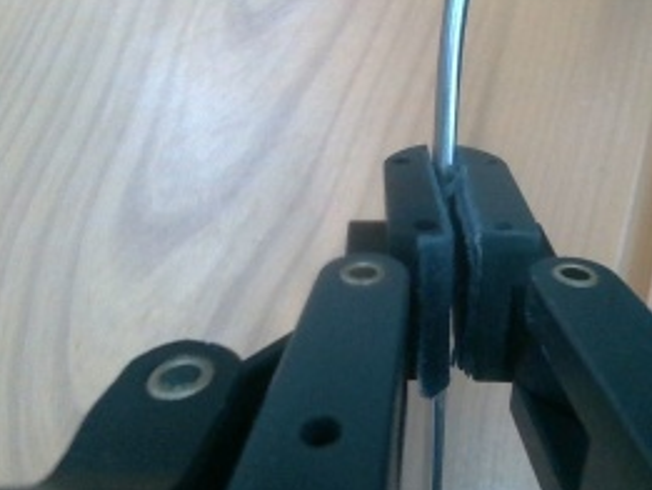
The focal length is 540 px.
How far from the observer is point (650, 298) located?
6.01 inches

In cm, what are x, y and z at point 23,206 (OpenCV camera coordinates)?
(-8.1, -1.1, 15.8)

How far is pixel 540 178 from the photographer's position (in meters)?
0.164

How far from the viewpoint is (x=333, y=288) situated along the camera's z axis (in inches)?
3.02

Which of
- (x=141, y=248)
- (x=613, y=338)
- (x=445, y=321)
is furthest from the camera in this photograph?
(x=141, y=248)

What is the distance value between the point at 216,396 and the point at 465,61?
143mm

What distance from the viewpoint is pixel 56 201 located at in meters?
0.159

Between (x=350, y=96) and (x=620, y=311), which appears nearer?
(x=620, y=311)

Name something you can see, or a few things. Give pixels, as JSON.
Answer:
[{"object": "thin silver fork handle", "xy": [448, 73]}]

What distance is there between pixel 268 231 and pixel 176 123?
4.1 cm

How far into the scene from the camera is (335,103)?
0.165m

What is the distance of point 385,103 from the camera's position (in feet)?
0.544

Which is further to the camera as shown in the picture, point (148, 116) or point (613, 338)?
point (148, 116)

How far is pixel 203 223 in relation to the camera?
0.159 meters

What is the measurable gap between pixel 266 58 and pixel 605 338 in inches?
5.28

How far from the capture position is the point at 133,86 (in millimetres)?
164

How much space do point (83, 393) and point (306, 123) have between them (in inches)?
3.76

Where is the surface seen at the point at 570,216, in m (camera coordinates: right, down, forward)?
(0.078, -0.009, 0.163)
